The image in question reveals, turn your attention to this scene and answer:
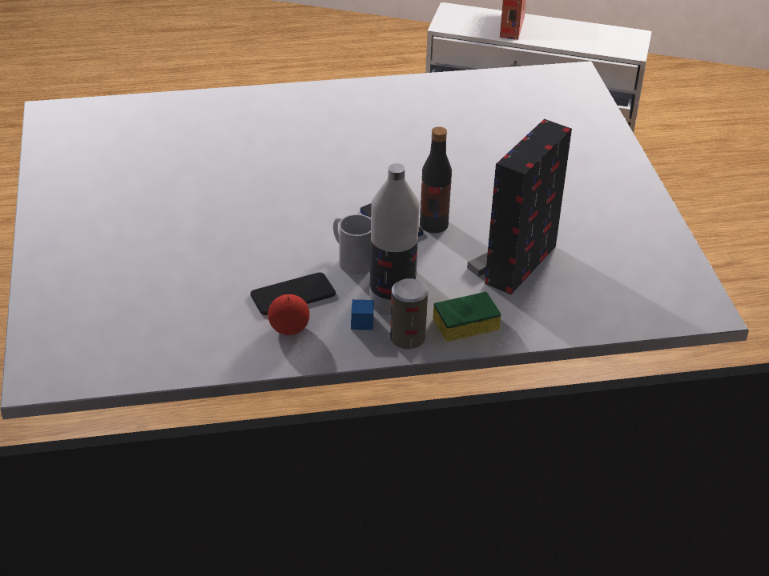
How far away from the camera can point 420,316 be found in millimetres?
2310

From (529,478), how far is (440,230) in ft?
2.394

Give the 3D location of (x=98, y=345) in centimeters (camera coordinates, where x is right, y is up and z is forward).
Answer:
(-52.7, -10.6, 235.0)

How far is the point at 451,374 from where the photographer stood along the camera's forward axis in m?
3.601

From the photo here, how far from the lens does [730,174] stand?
14.425 feet

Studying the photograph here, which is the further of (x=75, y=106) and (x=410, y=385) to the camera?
(x=410, y=385)

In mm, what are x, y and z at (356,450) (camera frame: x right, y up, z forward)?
(-42, -248, 1937)

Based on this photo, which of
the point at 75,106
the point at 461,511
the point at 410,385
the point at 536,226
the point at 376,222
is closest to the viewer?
the point at 461,511

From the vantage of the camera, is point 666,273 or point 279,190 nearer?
point 666,273

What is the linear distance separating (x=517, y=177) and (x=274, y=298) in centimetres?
52.3

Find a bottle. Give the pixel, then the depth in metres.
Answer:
(436,185), 2.554 metres

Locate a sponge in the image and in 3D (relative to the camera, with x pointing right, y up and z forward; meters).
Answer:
[466, 316], at (0.153, -0.053, 2.372)

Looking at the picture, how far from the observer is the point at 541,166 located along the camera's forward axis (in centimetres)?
235.9

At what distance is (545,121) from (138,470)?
1.052 metres

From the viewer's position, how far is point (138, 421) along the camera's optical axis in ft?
11.278

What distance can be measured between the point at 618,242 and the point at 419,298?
550 mm

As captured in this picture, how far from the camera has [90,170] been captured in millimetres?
2777

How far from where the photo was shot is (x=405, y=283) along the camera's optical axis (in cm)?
231.4

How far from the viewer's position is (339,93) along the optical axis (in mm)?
3045
